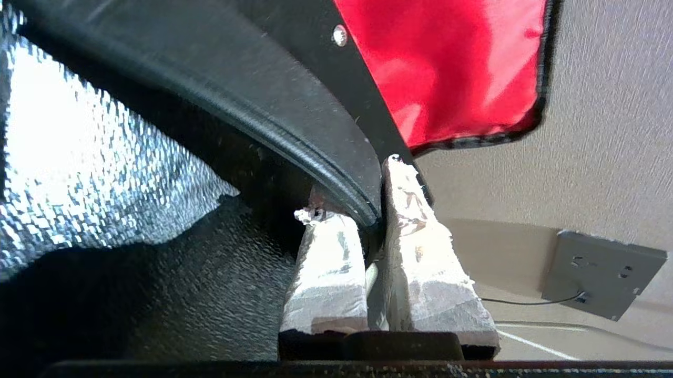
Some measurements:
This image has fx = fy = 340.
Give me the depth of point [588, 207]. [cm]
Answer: about 35.1 centimetres
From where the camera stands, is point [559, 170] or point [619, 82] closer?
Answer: point [619, 82]
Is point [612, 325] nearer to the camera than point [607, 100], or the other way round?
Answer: point [607, 100]
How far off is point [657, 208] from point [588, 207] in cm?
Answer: about 5.2 centimetres
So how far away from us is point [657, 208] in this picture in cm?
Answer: about 31.7 centimetres
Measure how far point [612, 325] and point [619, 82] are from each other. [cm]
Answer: about 41.1 centimetres
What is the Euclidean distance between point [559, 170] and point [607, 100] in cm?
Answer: about 8.4 centimetres
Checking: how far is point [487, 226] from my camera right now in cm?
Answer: about 44.0 centimetres
